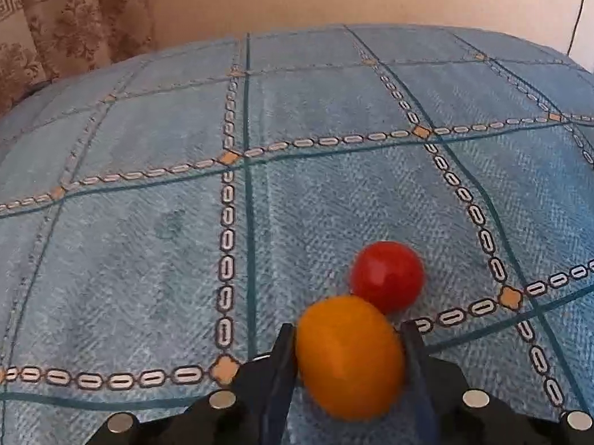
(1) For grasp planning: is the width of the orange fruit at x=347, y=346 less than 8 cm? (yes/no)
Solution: Yes
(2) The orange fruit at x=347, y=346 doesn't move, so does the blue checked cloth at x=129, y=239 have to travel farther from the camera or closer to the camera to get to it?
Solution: Closer
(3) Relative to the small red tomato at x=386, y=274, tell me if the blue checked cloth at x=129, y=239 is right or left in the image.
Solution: Left
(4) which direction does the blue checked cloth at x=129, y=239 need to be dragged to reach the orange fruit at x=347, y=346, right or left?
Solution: Right
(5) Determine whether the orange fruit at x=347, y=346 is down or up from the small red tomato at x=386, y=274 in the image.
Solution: Down
